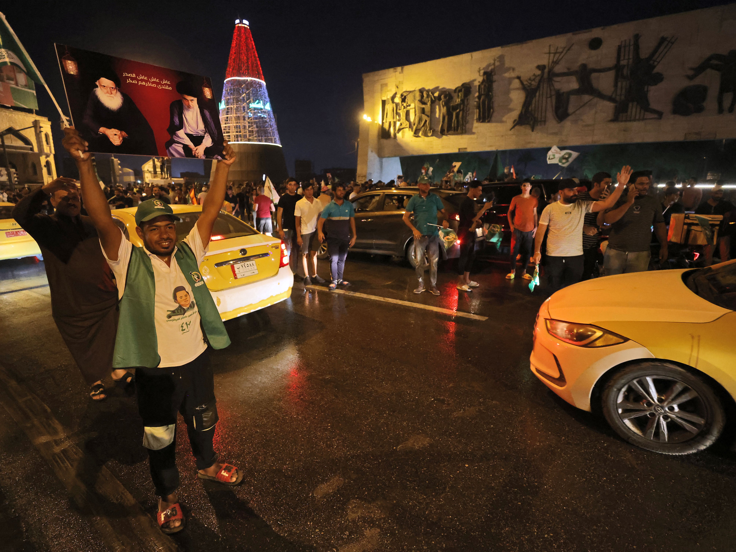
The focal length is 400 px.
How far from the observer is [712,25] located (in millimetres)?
18484

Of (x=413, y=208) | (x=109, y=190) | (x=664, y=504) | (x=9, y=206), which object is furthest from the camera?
(x=109, y=190)

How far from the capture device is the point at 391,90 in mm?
27800

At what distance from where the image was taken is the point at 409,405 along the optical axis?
3398 millimetres

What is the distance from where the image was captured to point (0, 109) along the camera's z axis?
5695 centimetres

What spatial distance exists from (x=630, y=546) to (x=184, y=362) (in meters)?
2.50

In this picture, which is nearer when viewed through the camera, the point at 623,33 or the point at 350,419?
the point at 350,419

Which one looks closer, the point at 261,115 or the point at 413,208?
the point at 413,208

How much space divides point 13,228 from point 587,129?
24747mm

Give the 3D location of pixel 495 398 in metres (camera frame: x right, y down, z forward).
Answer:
(1.11, 1.07, 3.52)

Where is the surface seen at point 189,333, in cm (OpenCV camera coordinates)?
(-96, 31, 211)

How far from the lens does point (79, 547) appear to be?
2.02 m

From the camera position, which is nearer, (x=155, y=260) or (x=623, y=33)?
(x=155, y=260)

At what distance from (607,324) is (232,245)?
3827mm

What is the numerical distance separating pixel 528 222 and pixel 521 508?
6299 millimetres

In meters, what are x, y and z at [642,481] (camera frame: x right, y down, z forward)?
(1.72, 1.29, 2.55)

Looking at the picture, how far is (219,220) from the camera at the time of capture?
17.1ft

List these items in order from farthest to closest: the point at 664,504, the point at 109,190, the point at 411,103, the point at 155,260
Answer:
1. the point at 411,103
2. the point at 109,190
3. the point at 664,504
4. the point at 155,260

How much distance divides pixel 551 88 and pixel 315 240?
21019 mm

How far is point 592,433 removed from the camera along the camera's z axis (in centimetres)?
304

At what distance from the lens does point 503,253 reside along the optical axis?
10098 millimetres

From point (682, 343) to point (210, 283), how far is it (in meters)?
4.15

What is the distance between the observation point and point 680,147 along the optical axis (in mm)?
31958
